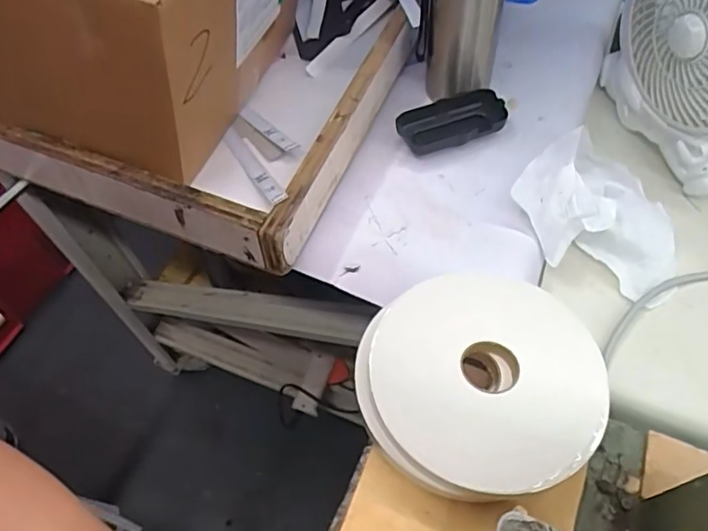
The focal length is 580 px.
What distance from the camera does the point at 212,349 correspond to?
1.075m

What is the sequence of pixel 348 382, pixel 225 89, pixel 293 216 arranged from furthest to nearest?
pixel 348 382
pixel 225 89
pixel 293 216

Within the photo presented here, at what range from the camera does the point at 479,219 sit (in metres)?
0.543

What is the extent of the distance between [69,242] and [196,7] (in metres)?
0.571

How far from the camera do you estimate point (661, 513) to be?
1.224 feet

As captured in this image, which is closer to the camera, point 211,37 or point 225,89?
point 211,37

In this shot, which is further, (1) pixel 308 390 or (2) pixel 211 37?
(1) pixel 308 390

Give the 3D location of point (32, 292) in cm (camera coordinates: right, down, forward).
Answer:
(-71.2, 6.0, 130.6)

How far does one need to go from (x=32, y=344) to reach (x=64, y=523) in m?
1.212

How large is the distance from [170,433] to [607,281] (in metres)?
0.990

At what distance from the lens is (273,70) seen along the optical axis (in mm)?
616

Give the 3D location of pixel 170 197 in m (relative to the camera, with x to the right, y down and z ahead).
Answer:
(-0.149, -0.055, 0.474)

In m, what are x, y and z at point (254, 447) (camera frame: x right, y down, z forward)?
(-0.196, 0.358, 1.148)

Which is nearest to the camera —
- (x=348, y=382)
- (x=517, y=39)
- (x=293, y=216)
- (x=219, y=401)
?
(x=293, y=216)

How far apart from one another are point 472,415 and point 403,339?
71 mm

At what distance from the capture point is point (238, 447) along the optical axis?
3.832 ft

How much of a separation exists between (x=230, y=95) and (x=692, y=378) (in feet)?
1.635

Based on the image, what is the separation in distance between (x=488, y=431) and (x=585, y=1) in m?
0.551

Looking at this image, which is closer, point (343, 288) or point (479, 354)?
point (479, 354)

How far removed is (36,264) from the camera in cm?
125.7

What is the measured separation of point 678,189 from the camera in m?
0.638

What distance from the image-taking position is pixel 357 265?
0.519 metres

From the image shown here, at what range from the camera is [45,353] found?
132.9cm
